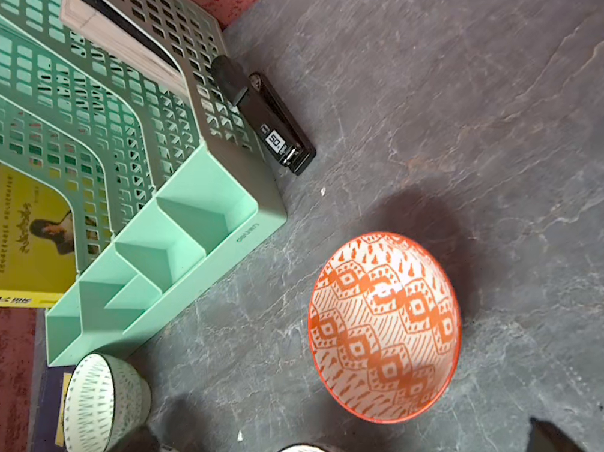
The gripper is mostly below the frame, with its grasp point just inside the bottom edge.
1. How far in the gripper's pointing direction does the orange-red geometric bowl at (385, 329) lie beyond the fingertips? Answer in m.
about 0.188 m
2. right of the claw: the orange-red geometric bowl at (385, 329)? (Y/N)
Y
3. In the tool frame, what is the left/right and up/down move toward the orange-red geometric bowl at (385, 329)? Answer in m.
right by 0.037 m, down by 0.129 m
